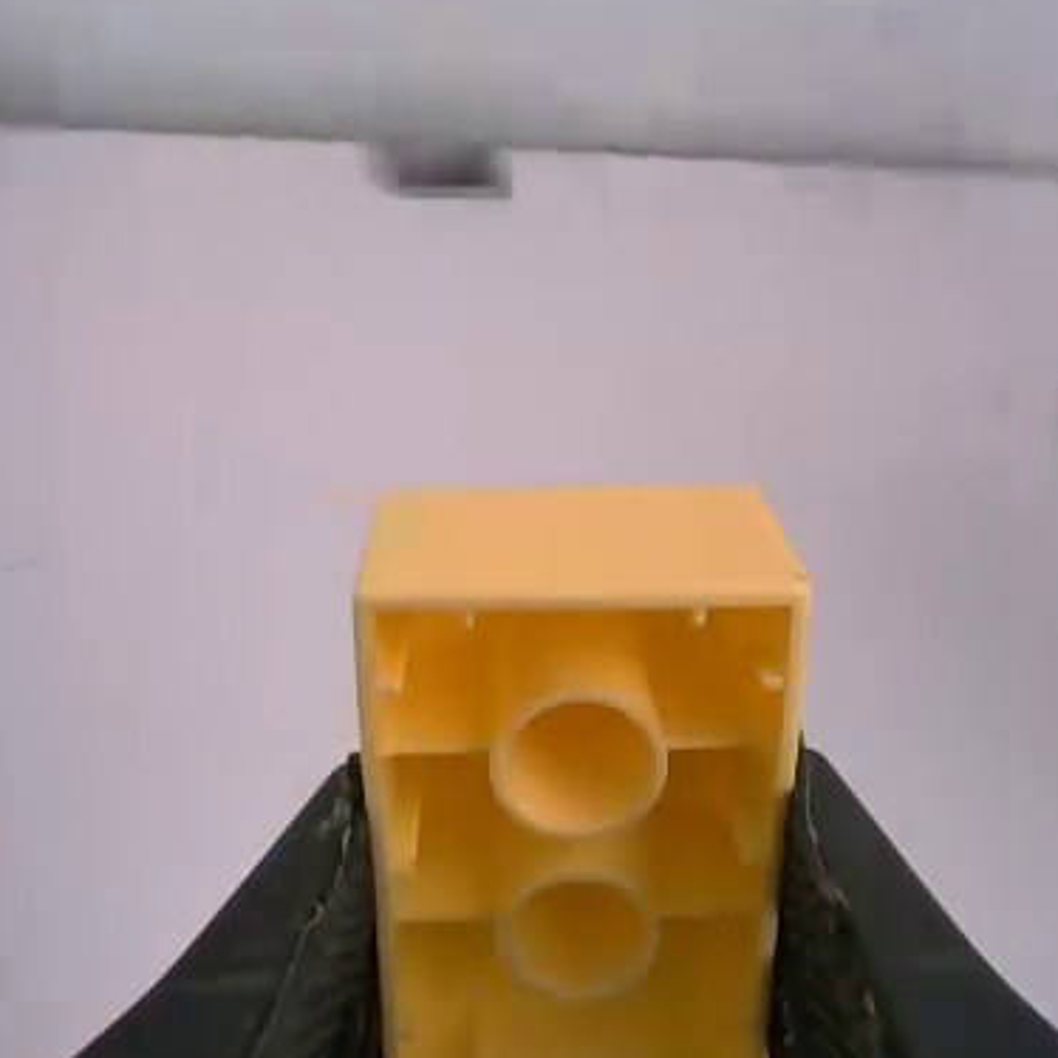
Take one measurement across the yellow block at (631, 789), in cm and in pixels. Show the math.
Actual size ≈ 3.2 cm
Endpoints: (366, 789), (793, 789)
Size in the image = 793 - 366 = 427 px
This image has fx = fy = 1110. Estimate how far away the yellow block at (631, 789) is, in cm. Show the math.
Distance = focal length * actual size / size in the image = 1110 * 3.2 / 427 = 8.3 cm
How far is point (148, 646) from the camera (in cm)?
33.5
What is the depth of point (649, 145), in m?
0.603
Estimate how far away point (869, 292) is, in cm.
60.6
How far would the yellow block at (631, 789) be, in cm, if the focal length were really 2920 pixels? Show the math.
Distance = focal length * actual size / size in the image = 2920 * 3.2 / 427 = 21.9 cm
